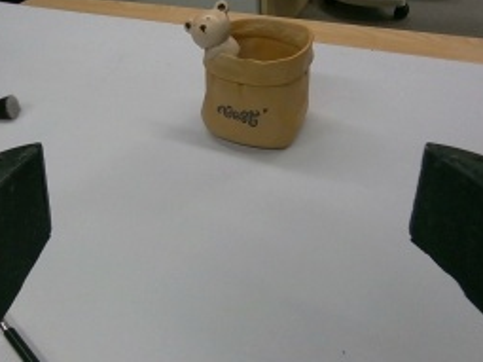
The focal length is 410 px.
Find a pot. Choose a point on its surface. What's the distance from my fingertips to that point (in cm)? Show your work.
Where the fingertips would meet: pixel (224, 158), depth ≈ 11.2 cm
Pot: pixel (256, 86), depth ≈ 27.7 cm
Forward = object depth - fingertip depth = 27.7 - 11.2 = 16.5 cm
Right of the fingertips ≈ 3.4 cm
Down from the fingertips ≈ -3.9 cm
Straight-line distance = sqrt(forward^2 + right^2 + down^2) = sqrt(16.5^2 + 3.4^2 + (-3.9)^2) = 17.3 cm
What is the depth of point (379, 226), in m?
0.24
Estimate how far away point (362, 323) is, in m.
0.20
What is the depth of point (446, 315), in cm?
20.0
